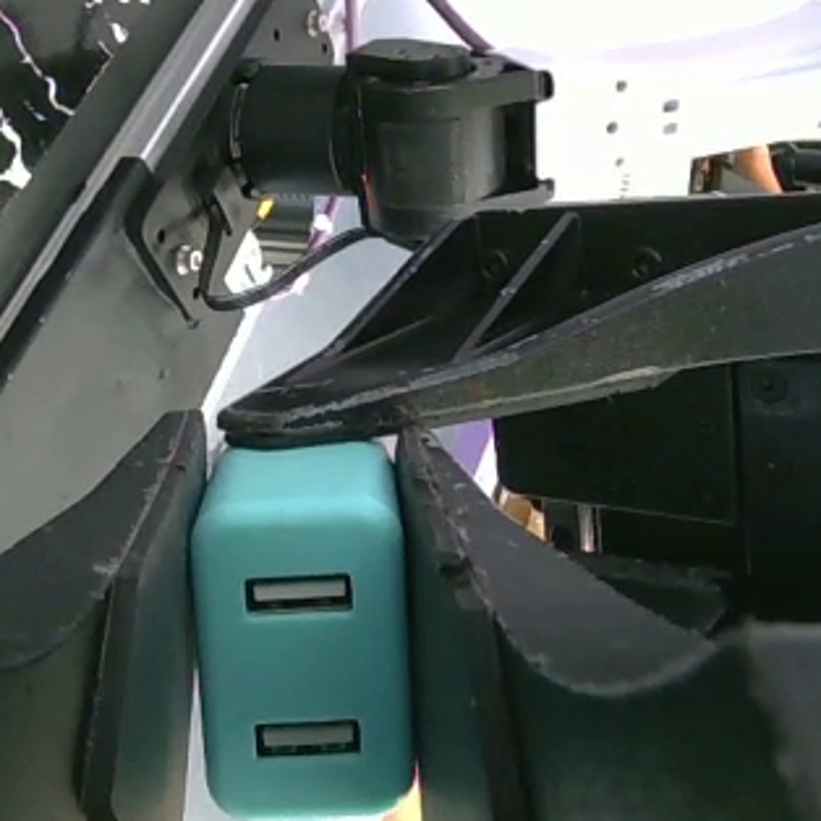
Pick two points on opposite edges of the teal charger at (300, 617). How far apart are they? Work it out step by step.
Physical size ≈ 4.2 cm
Endpoints: (291, 450), (313, 818)
Size in the image = √((313 - 291)² + (818 - 450)²) = 369 px
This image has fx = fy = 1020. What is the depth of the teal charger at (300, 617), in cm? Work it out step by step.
Distance from the camera = focal length × physical size / size in the image = 1020 × 4.2 / 369 = 11.6 cm
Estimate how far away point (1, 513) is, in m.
0.386
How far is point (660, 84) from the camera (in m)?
0.440
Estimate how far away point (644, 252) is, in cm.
18.1
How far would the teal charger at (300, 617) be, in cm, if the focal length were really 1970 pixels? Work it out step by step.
Distance from the camera = focal length × physical size / size in the image = 1970 × 4.2 / 369 = 22.4 cm
